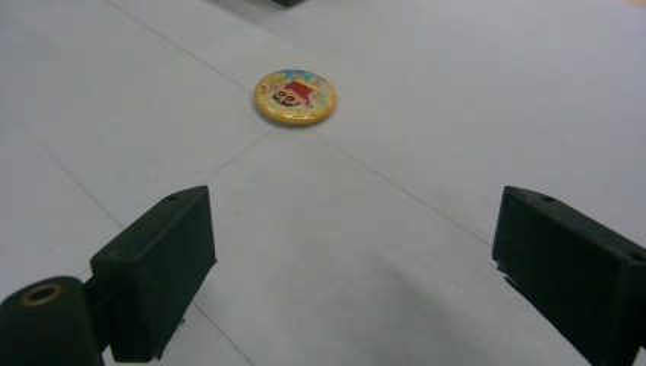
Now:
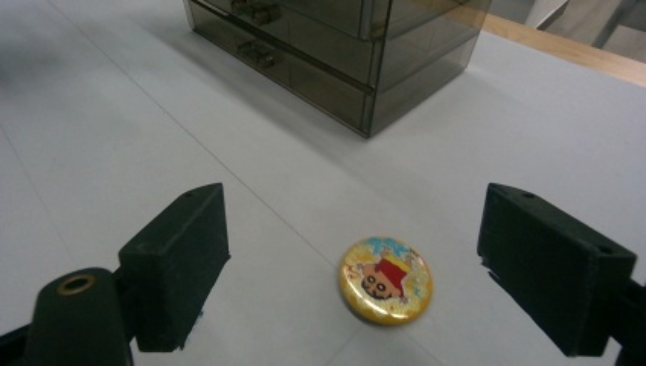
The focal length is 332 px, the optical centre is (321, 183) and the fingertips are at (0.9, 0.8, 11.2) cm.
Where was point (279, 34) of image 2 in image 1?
out of view
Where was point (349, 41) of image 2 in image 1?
out of view
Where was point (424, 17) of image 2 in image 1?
out of view
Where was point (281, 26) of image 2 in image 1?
out of view
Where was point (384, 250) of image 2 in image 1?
[295, 76]
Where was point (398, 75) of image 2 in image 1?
out of view
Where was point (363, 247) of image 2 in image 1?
[277, 75]
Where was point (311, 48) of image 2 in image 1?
out of view
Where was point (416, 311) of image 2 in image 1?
[320, 114]
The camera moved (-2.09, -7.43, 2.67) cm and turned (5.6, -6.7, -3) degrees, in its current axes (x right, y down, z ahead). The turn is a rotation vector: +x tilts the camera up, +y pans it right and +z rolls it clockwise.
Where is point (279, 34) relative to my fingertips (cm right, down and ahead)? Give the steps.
In image 1: out of view, so can't triangulate
Depth by eye ≈ 23.0 cm
Right of the camera = (x − centre x) × depth ÷ focal length = (279 − 321) × 23.0 ÷ 332 = -2.9 cm
Down from the camera = (y − centre y) × depth ÷ focal length = (34 − 183) × 23.0 ÷ 332 = -10.3 cm
From the fingertips = (right, down, depth) − fingertips = (-2.9, -10.3, 23.0) − (0.9, 0.8, 11.2) = (-3.8, -11.1, 11.8) cm
Would the fingertips close on that exact spot? no
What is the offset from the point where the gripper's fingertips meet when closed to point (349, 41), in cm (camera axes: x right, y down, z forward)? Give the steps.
In image 1: out of view, so can't triangulate
Depth by eye ≈ 18.8 cm
Right of the camera = (x − centre x) × depth ÷ focal length = (349 − 321) × 18.8 ÷ 332 = 1.6 cm
Down from the camera = (y − centre y) × depth ÷ focal length = (41 − 183) × 18.8 ÷ 332 = -8.0 cm
From the fingertips = (right, down, depth) − fingertips = (1.6, -8.0, 18.8) − (0.9, 0.8, 11.2) = (0.7, -8.8, 7.6) cm
Would the fingertips close on that exact spot? no
